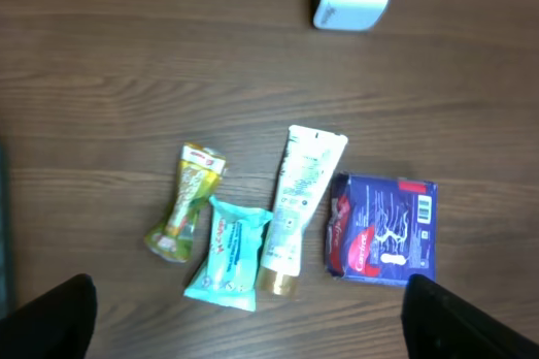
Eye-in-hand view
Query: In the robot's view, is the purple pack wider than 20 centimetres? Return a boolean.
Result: False
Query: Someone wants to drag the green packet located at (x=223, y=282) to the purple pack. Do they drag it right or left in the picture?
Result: right
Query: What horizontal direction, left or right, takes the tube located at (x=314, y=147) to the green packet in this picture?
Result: left
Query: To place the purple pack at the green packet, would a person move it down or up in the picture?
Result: down
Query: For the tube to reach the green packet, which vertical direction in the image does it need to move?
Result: down
